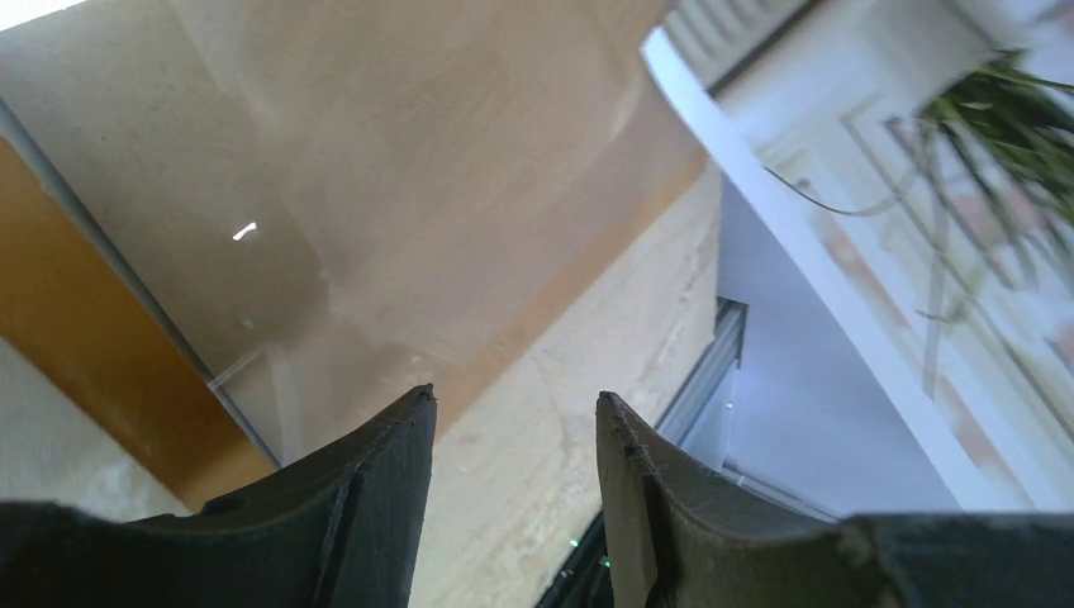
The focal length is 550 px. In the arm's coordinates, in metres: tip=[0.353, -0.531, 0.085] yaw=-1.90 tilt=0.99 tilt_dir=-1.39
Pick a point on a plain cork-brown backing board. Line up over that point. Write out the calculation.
Plain cork-brown backing board: pixel (80, 328)
Spot straight below the gripper: (378, 337)
Gap right in the image ≈ -0.074 m
Gap up in the image ≈ 0.034 m
Image right, in the arm's axes = (cos(yaw), sin(yaw)) = (cos(-1.90), sin(-1.90)) = (-0.323, -0.946)
Image up, in the arm's axes = (-sin(yaw), cos(yaw)) = (0.946, -0.323)
Move = gap right × image right + gap up × image up = -0.074 × (-0.323, -0.946) + 0.034 × (0.946, -0.323) = (0.056, 0.059) m
Goal = tip + move = (0.353, -0.531) + (0.056, 0.059) = (0.409, -0.472) m
Distance to move = √(0.056² + 0.059²) = 0.081 m
Already lined up (within 0.02 m)? 0.081 ≥ 0.02, so no
